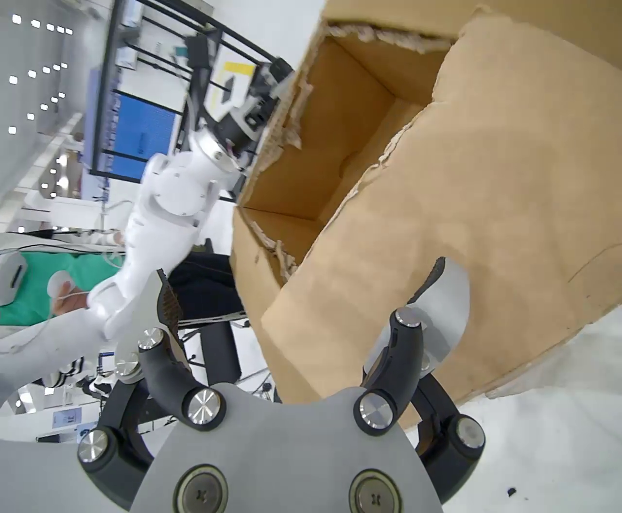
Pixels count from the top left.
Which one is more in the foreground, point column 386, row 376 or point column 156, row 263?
point column 386, row 376
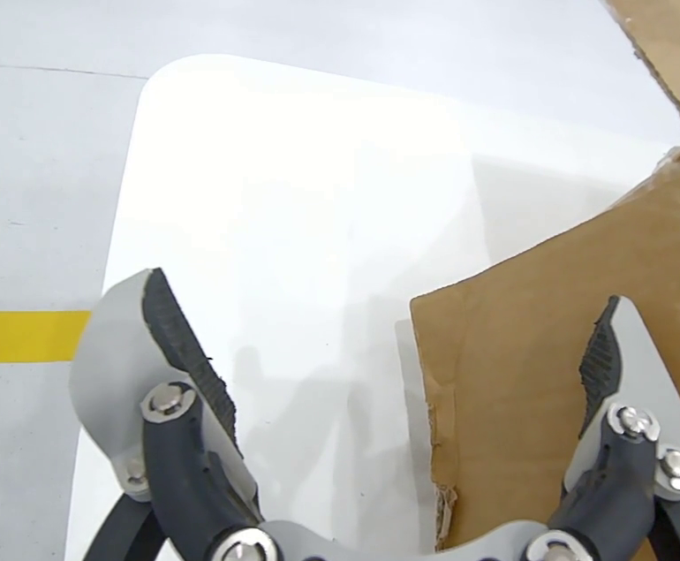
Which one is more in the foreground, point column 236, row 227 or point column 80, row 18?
point column 236, row 227
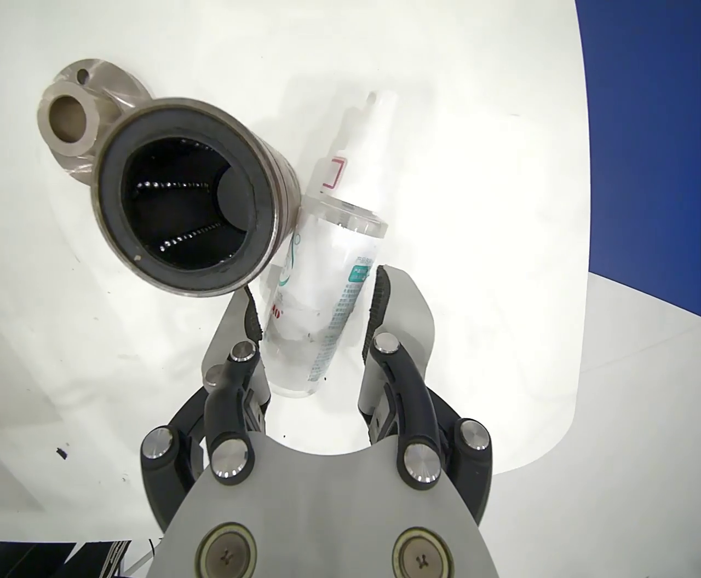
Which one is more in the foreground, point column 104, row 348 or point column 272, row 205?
point column 272, row 205
